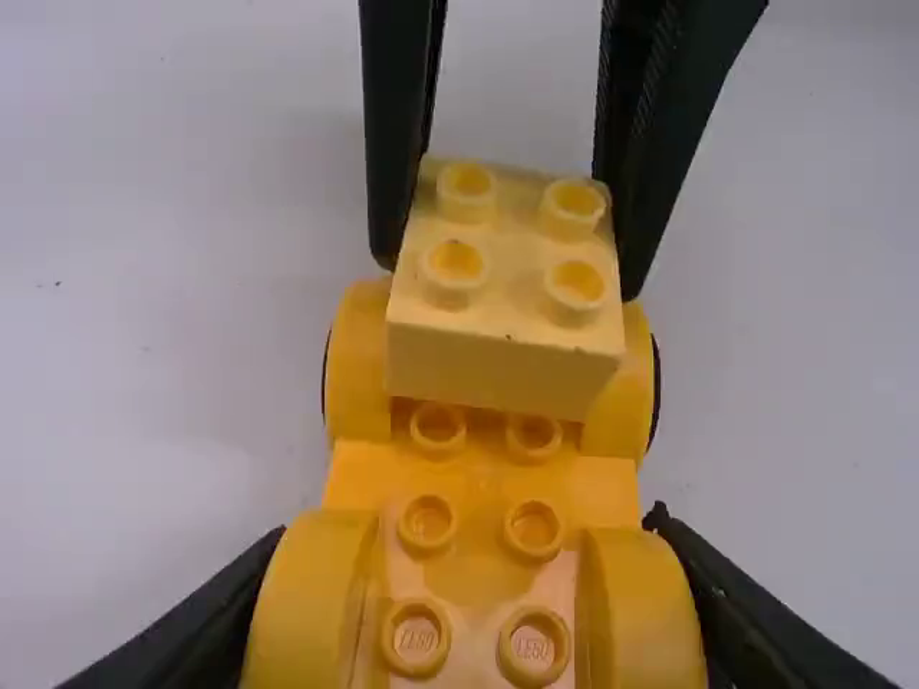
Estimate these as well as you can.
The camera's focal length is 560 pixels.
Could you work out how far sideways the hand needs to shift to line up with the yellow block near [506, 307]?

0.004 meters right

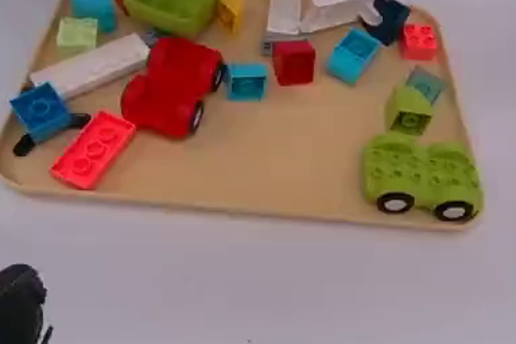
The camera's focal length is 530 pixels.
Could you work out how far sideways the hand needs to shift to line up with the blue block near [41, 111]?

0.189 meters left

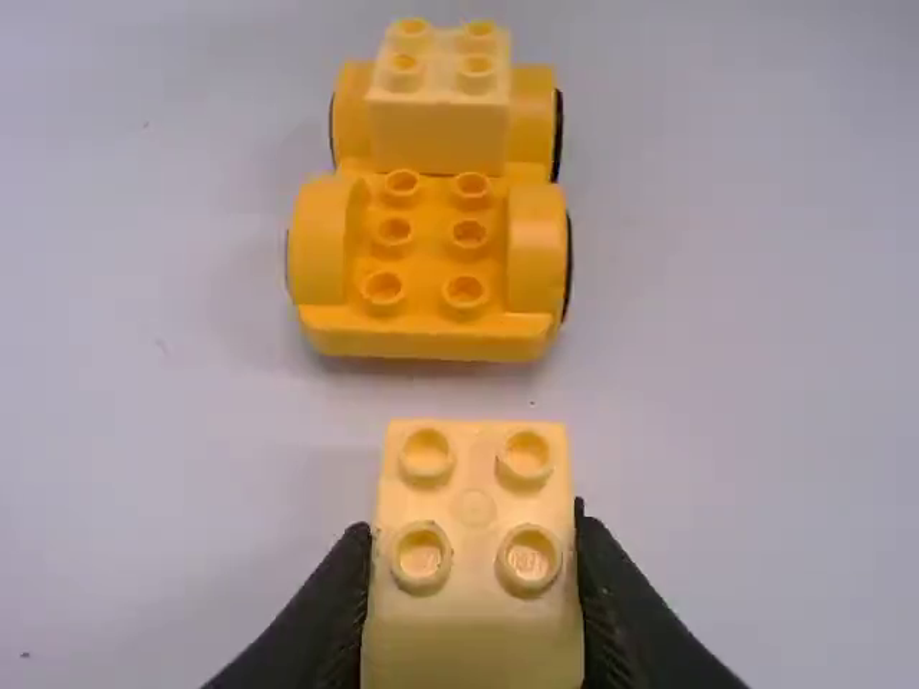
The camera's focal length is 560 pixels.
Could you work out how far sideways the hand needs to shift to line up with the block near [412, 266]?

0.013 meters left

